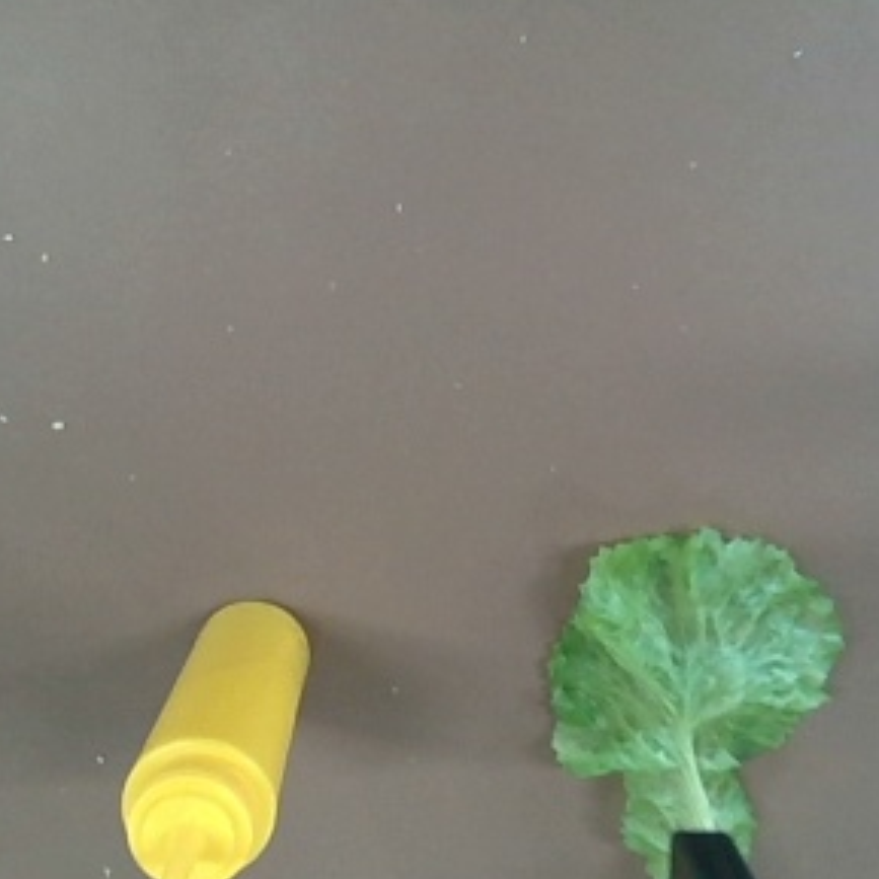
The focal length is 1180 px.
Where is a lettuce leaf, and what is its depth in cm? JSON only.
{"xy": [698, 649], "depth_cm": 46.6}
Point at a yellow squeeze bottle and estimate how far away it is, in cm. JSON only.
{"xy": [205, 780], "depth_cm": 34.9}
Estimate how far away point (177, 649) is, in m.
0.498
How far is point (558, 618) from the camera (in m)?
0.490
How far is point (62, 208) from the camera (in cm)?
46.3
